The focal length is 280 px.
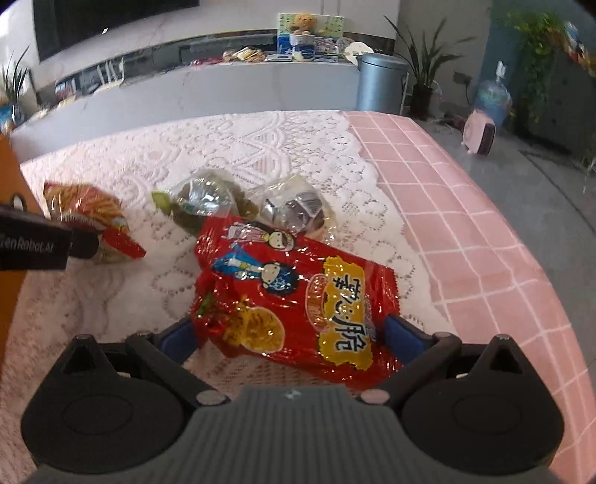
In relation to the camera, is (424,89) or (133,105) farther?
(424,89)

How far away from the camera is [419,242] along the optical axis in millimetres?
205

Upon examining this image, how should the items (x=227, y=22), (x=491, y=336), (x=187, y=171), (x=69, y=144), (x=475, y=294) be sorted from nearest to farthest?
(x=491, y=336)
(x=475, y=294)
(x=187, y=171)
(x=227, y=22)
(x=69, y=144)

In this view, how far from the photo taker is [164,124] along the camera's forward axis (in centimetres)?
36.7

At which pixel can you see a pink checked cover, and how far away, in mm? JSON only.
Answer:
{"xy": [466, 223], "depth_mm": 223}

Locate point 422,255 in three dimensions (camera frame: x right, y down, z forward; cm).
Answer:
(9.7, 0.3, 19.6)

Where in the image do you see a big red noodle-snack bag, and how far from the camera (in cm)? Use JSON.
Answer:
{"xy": [298, 298], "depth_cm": 12.1}

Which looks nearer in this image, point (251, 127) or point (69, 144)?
point (251, 127)

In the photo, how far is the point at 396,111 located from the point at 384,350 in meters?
1.49

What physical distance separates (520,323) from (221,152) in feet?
1.09

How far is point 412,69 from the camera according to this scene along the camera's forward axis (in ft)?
4.53

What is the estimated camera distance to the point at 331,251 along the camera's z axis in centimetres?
15.1

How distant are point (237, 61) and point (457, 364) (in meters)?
1.66

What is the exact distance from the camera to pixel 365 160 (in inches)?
11.38

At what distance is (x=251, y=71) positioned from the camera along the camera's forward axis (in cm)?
124.5

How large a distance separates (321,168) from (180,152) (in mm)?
169

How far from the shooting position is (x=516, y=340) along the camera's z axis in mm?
142

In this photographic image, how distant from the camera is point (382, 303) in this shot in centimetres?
13.7

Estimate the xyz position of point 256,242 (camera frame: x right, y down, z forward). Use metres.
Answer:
(-0.020, -0.005, 0.143)
